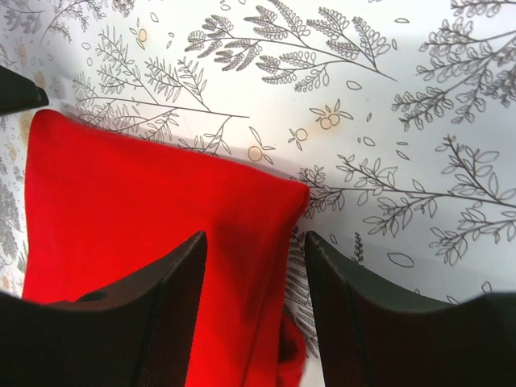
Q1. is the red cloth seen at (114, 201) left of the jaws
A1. Yes

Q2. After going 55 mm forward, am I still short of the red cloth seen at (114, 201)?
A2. No

